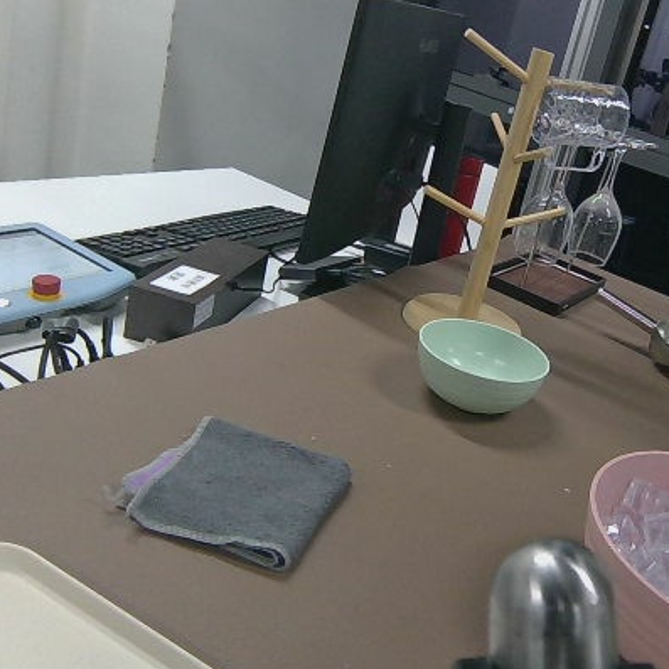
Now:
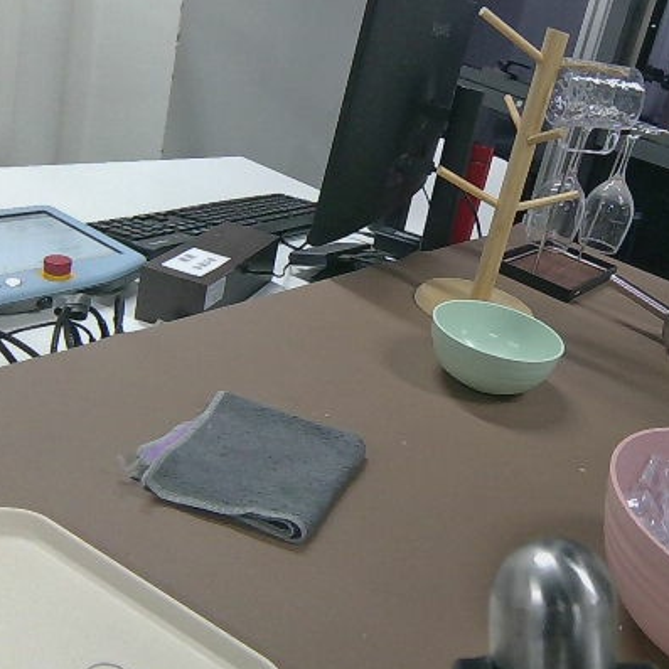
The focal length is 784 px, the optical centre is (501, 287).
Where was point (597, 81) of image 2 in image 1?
[582, 100]
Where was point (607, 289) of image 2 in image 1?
[594, 302]
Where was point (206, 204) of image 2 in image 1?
[196, 218]
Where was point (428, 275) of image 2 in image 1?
[417, 291]
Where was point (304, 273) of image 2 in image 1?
[293, 288]
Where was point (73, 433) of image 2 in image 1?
[59, 462]
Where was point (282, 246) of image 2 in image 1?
[272, 260]
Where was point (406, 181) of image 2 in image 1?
[395, 195]
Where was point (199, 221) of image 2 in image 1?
[189, 236]
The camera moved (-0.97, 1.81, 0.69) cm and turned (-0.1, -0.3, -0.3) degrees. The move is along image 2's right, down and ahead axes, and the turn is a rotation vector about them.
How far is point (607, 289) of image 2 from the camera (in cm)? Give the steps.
Same point in image 1: (594, 302)
Lens distortion: small
Corrected for the turn = (594, 302) rotated by (0.1, 0.3, 0.3) degrees = (598, 301)
Disparity in y = 301 - 289 = 12 px
Pixels from centre = 301 - 287 = 14 px
Depth = (focal length * move down - pixels from centre * move ahead) / disparity = (784 * 1.81 - 14 * 0.69) / 12 = (1419.04 - 9.66) / 12 = 1409.38 / 12 = 117.4 cm
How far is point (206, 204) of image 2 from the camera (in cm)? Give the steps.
Same point in image 1: (196, 218)
Lens distortion: small
Corrected for the turn = (196, 218) rotated by (0.1, 0.3, 0.3) degrees = (201, 215)
Disparity in y = 215 - 204 = 11 px
Pixels from centre = 215 - 287 = -72 px
Depth = (focal length * move down - pixels from centre * move ahead) / disparity = (784 * 1.81 - (-72) * 0.69) / 11 = (1419.04 - (-49.68)) / 11 = 1468.72 / 11 = 133.5 cm
